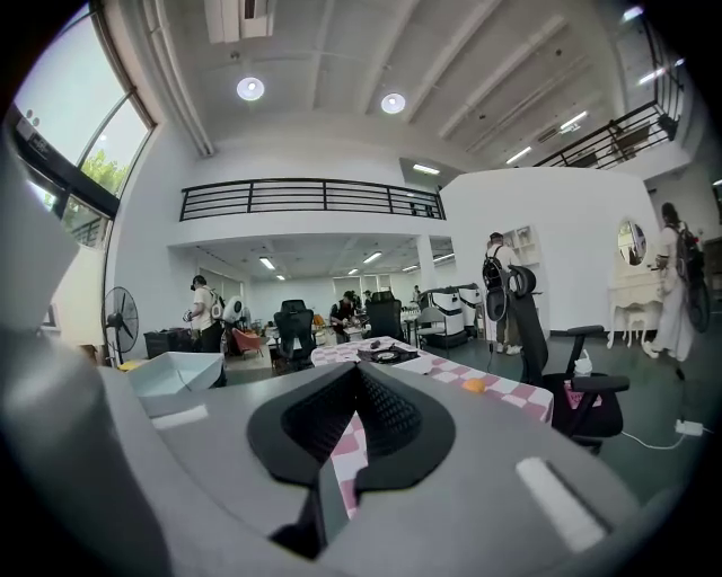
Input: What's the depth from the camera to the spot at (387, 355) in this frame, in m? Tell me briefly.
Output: About 0.72 meters.
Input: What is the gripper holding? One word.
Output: Nothing
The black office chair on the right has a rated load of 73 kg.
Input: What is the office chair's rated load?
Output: The office chair's rated load is 73 kg.
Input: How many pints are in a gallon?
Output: There are 8 pints in a gallon.
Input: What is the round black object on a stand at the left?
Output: It is a standing fan.
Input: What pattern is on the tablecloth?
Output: Pink and white checks
